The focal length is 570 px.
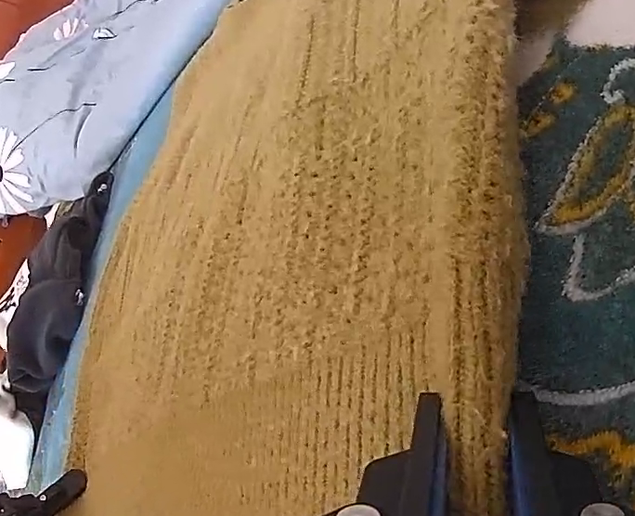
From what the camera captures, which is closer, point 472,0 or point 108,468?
point 472,0

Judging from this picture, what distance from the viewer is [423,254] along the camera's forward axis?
0.15m

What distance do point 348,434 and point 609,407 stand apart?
2.84 inches

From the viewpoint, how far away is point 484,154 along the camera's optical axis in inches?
5.52

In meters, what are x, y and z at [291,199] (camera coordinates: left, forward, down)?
(0.011, 0.225, -0.023)

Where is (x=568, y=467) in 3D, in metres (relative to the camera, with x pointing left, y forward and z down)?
(-0.041, 0.085, 0.036)

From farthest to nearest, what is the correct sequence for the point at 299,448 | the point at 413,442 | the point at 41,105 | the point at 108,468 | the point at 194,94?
the point at 41,105 → the point at 194,94 → the point at 108,468 → the point at 299,448 → the point at 413,442

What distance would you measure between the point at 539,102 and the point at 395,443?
10.6 centimetres

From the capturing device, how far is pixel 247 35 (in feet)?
1.52

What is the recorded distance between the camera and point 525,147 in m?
0.15

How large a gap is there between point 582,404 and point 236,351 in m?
0.14

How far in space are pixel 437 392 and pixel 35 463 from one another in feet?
2.24

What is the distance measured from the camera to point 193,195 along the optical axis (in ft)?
1.19

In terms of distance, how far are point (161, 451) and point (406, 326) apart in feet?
0.54

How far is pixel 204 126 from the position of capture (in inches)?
17.09

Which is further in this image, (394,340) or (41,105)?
(41,105)

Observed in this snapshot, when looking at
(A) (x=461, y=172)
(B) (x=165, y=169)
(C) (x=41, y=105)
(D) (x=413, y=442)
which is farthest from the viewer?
(C) (x=41, y=105)

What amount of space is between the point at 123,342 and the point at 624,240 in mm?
328

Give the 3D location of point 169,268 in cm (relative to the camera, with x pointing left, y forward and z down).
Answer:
(9.0, 33.4, 0.6)

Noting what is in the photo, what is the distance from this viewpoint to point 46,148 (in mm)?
940

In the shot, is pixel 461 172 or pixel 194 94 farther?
pixel 194 94

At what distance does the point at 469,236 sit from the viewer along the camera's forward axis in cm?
13.3

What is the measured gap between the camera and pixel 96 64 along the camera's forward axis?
987mm
